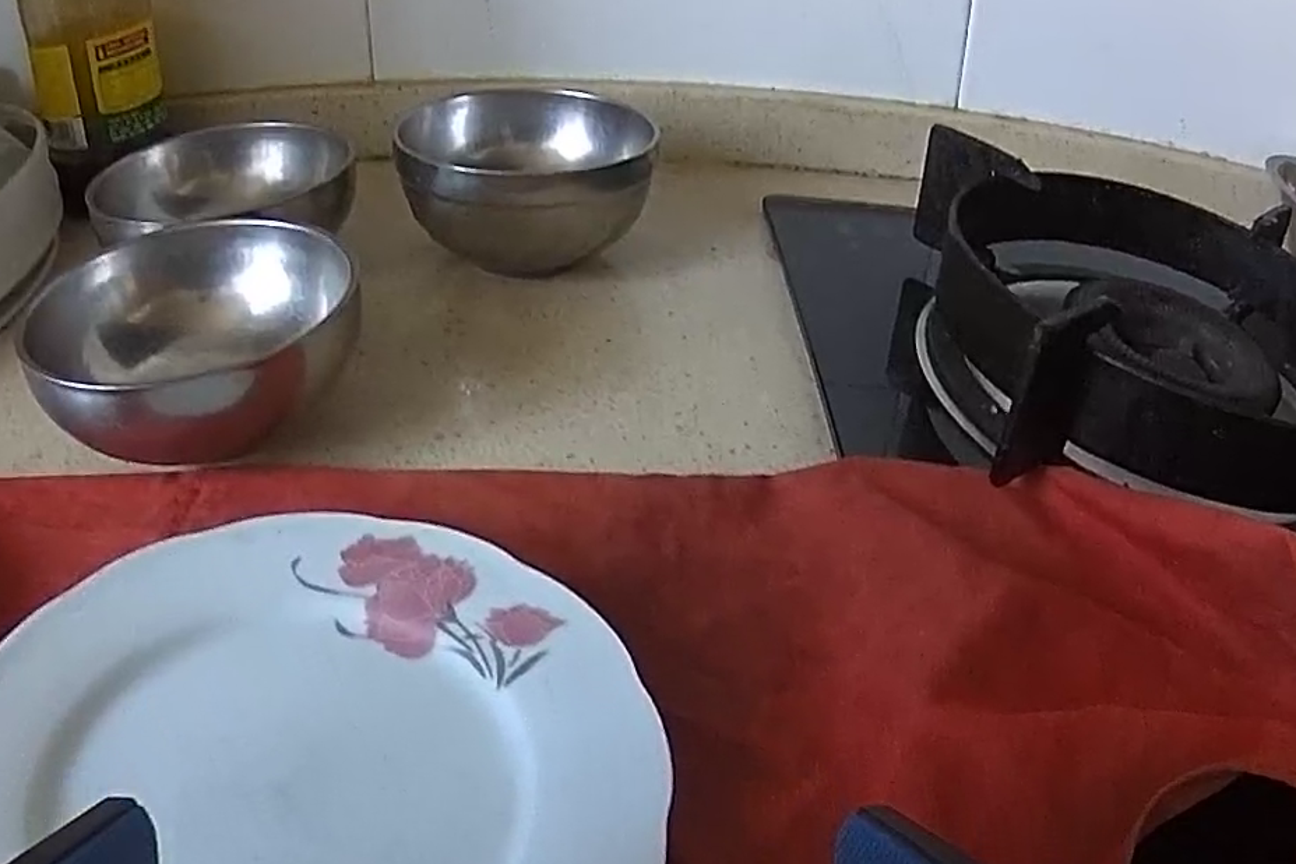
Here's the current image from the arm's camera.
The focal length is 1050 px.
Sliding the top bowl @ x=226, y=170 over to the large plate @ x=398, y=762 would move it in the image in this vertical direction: down.
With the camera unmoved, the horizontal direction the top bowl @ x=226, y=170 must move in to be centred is right.
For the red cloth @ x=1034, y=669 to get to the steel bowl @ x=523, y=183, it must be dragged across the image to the left.
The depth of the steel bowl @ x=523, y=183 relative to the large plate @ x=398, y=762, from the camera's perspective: farther.
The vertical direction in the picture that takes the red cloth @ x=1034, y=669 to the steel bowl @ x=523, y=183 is up.
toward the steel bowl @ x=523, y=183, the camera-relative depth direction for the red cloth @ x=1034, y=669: farther
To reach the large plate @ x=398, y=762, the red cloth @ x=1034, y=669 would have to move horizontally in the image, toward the left.
